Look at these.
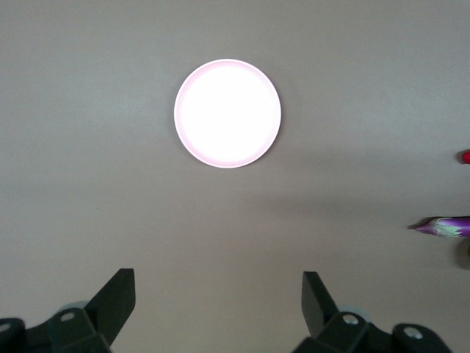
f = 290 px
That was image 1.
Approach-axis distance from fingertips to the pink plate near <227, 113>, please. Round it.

16 inches.

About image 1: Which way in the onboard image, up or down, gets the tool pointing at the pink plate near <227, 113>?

Up.

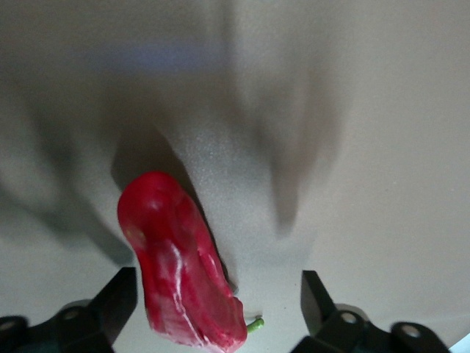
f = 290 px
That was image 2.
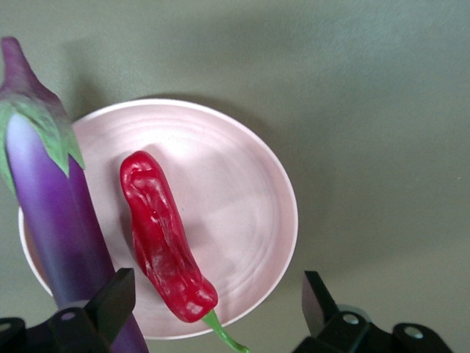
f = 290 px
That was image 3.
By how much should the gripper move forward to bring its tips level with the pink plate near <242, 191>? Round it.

3 inches.

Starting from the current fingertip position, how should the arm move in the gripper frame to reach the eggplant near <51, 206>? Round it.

Left: 4 inches / up: 2 inches / back: 0 inches.

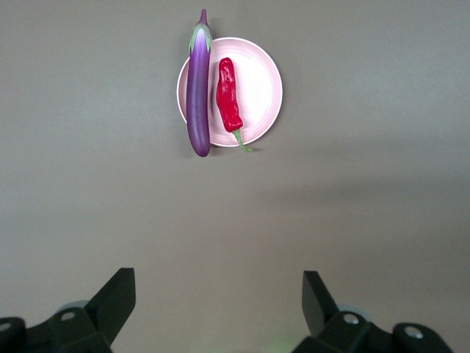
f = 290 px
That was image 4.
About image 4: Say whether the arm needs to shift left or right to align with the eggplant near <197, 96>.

Left.

